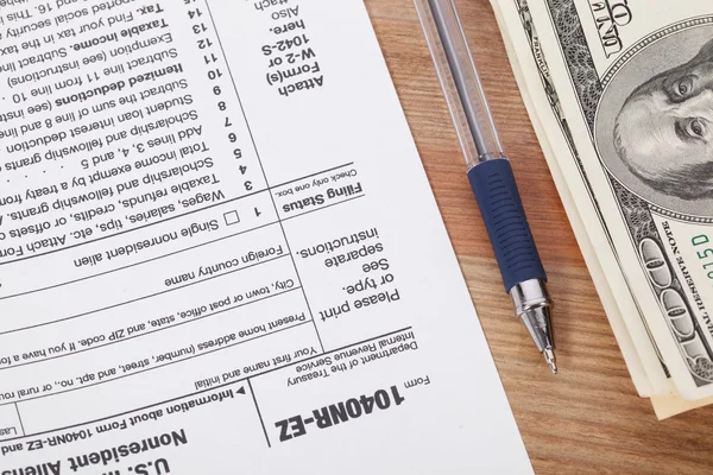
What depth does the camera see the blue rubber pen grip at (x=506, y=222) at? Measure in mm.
277 millimeters
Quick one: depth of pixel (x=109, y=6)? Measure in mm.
292 millimeters
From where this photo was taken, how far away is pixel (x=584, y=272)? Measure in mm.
283 millimeters
